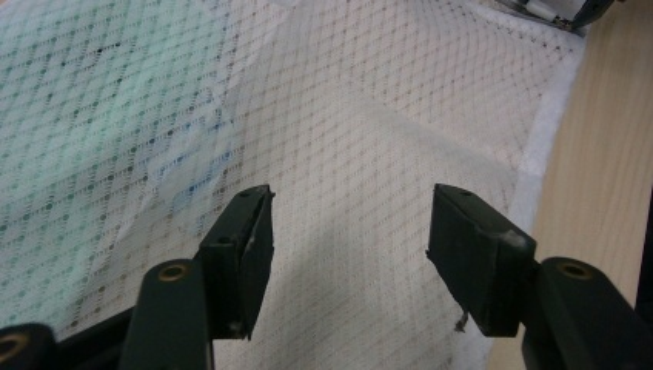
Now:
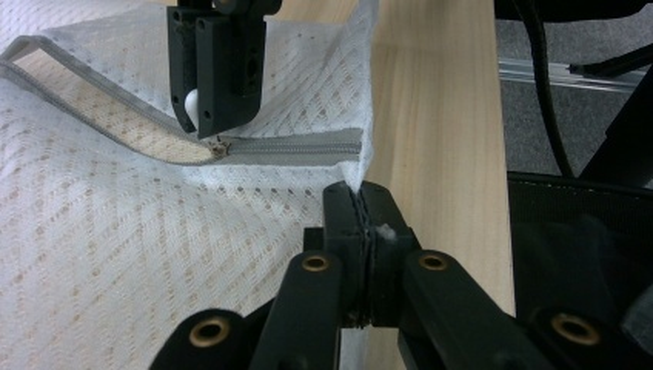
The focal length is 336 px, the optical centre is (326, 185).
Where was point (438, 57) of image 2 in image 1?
out of view
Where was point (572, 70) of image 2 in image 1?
out of view
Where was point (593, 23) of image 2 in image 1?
out of view
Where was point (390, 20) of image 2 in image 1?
out of view
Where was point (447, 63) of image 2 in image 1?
out of view
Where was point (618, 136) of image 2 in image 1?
out of view
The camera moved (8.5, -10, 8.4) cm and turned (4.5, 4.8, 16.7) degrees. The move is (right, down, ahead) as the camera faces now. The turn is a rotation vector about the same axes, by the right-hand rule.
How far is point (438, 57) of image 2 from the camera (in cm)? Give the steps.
Same point in image 1: out of view, so can't triangulate
Depth ≈ 16.8 cm
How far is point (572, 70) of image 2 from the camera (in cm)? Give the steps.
Same point in image 1: out of view, so can't triangulate
Depth ≈ 107.7 cm
